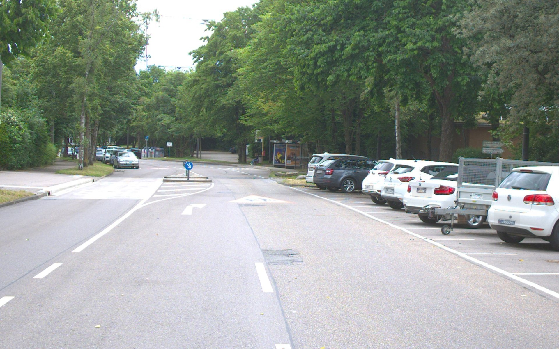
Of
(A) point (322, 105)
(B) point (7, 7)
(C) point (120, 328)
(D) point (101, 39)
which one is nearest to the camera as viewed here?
(C) point (120, 328)

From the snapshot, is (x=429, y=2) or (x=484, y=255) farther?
(x=429, y=2)

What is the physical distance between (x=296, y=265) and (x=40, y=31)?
17.9m

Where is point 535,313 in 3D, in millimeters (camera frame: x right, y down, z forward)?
(2612, 1433, 10086)

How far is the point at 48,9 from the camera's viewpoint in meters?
28.4

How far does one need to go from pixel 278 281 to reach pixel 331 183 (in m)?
28.7

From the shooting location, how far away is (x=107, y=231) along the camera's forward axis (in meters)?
19.0

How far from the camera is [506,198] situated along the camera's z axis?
59.4ft

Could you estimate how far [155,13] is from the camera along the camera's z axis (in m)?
73.2

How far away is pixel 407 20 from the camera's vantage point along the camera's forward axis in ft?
121

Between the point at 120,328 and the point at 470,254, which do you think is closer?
the point at 120,328

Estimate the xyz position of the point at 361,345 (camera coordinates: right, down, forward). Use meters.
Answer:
(0.68, 1.40, 8.06)

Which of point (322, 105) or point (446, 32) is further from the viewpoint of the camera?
point (322, 105)

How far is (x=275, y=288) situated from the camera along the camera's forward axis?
37.3 feet

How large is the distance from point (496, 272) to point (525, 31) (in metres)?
15.1

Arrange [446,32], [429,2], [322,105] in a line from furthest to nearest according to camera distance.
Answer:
[322,105], [429,2], [446,32]

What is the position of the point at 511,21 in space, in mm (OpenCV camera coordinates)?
(6244, -3965, 26581)

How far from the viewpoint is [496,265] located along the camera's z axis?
47.7 feet

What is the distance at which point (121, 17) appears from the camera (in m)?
56.3

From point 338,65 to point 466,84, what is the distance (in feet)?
16.5

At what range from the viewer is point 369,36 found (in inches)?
1447

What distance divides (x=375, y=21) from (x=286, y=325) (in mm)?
30439

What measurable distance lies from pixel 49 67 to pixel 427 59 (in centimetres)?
2755
